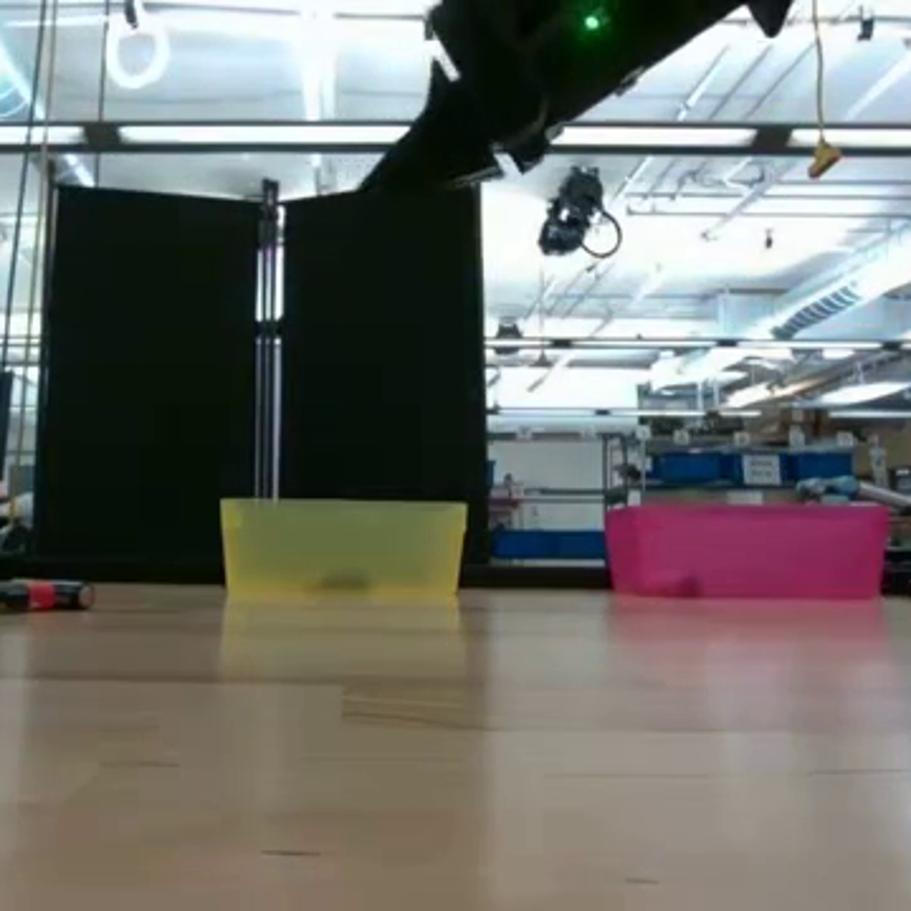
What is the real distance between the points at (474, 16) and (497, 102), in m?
0.034
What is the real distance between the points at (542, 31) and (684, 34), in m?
0.066
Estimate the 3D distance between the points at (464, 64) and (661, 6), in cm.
11.0
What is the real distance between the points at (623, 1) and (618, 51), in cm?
2.0
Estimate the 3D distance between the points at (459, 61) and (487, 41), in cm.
1.3
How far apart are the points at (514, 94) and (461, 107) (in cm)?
6.2
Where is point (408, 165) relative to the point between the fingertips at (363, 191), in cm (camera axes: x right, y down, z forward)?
2.3, -0.6, -2.2
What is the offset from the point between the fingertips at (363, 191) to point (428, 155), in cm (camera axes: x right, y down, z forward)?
3.3, -0.9, -2.7
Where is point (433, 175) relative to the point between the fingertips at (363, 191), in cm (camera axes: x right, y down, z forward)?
3.5, 0.1, -2.7
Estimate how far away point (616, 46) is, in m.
0.380
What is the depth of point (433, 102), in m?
0.407
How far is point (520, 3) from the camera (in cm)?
38.1
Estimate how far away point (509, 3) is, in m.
0.382
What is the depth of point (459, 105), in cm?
39.0
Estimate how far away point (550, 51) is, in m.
0.383
